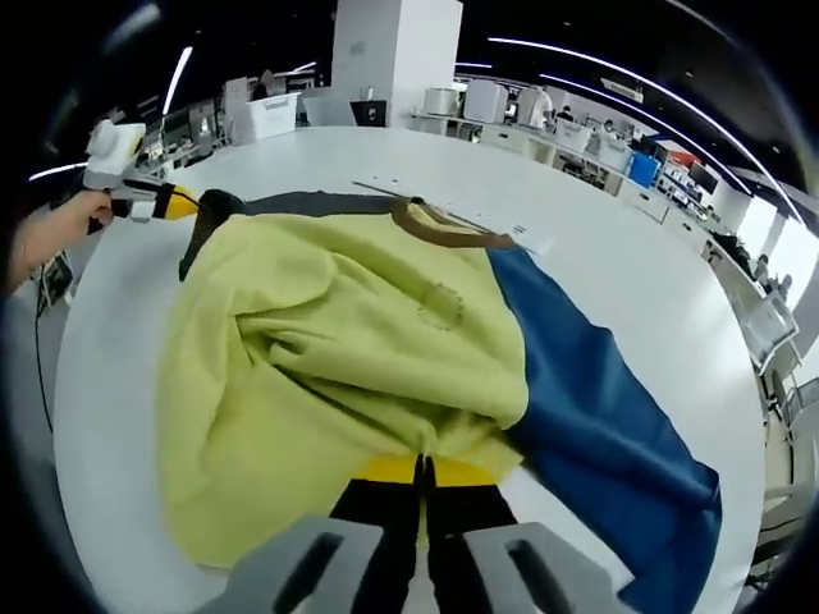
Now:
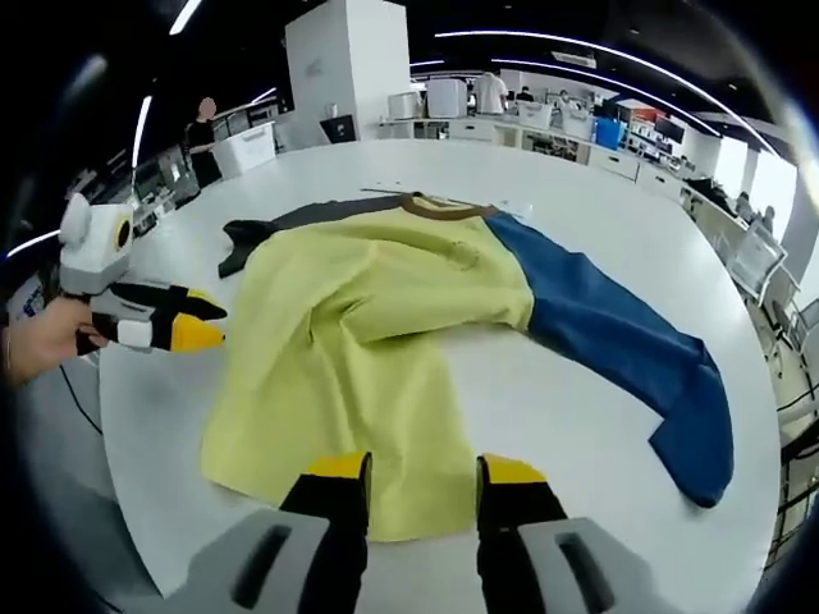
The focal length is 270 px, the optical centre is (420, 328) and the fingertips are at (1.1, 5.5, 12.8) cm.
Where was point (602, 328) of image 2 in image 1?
[604, 457]
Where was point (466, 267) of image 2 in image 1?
[443, 326]
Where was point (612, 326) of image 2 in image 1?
[617, 456]
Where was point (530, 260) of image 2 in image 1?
[535, 332]
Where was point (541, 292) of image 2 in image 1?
[540, 391]
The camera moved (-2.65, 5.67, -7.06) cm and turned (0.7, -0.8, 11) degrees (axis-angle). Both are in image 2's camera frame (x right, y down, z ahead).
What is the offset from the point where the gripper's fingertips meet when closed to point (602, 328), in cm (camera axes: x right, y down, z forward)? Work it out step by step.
In image 1: (604, 457)
Lens distortion: too large to triangulate
Estimated depth ≈ 18.0 cm
Right of the camera ≈ 14.5 cm
Down from the camera ≈ 0.0 cm
Offset = (right, down, depth) − fingertips = (14.5, 0.0, 18.0) − (1.1, 5.5, 12.8) = (13.4, -5.5, 5.2) cm
Between the fingers? no
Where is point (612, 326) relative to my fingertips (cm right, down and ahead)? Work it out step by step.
In image 1: (617, 456)
Lens distortion: too large to triangulate
Estimated depth ≈ 17.9 cm
Right of the camera ≈ 15.6 cm
Down from the camera ≈ -0.2 cm
Offset = (right, down, depth) − fingertips = (15.6, -0.2, 17.9) − (1.1, 5.5, 12.8) = (14.5, -5.7, 5.1) cm
Between the fingers? no
